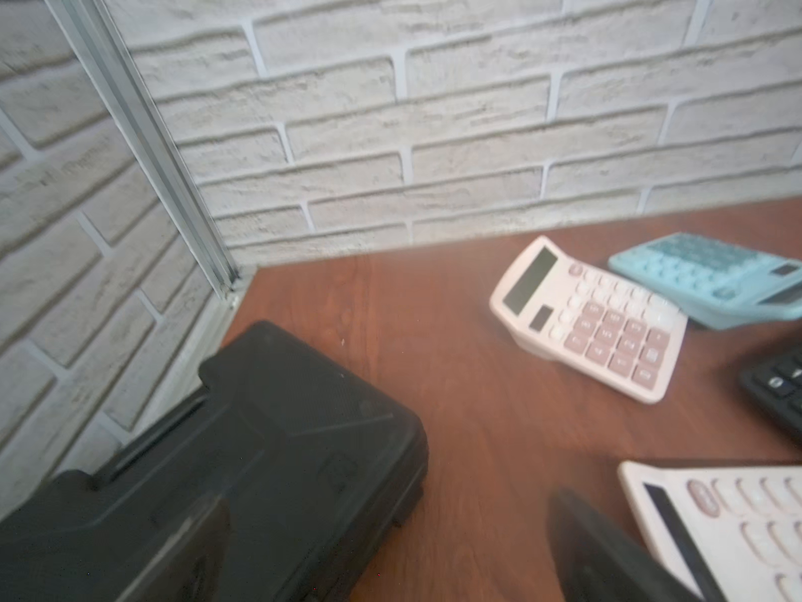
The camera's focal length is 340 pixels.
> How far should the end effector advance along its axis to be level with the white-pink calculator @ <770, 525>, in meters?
0.053 m along the approach axis.
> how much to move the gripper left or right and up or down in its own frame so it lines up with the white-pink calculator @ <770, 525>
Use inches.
Move 8.3 in right and 3.8 in down.
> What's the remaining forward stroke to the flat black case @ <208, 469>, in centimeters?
Something like 8.4 cm.
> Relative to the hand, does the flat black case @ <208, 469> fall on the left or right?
I'd say left.
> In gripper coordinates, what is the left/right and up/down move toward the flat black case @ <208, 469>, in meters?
You'd move 0.114 m left and 0.090 m down.
